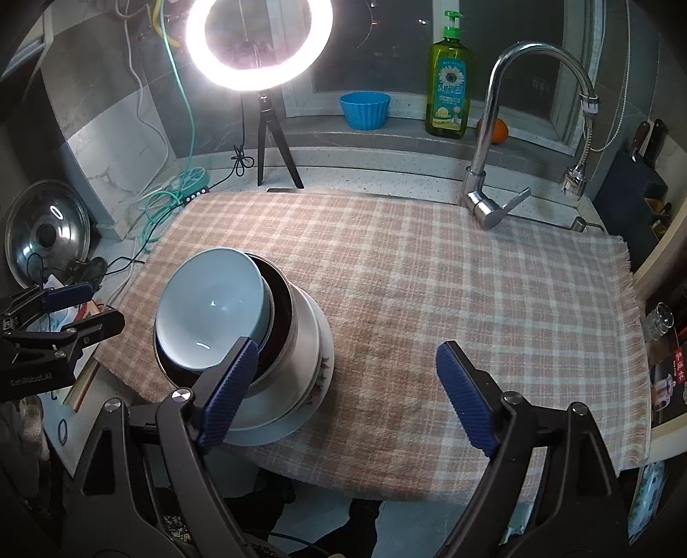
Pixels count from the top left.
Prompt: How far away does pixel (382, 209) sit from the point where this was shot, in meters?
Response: Looks like 0.432 m.

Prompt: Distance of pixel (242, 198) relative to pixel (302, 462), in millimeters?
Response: About 465 mm, straight-line.

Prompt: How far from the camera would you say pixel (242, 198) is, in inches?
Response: I'd say 19.2 in.

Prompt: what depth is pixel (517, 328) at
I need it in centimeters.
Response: Looks like 28.3 cm.

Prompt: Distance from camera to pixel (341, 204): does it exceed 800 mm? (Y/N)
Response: N.

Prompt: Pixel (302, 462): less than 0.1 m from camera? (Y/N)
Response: N.

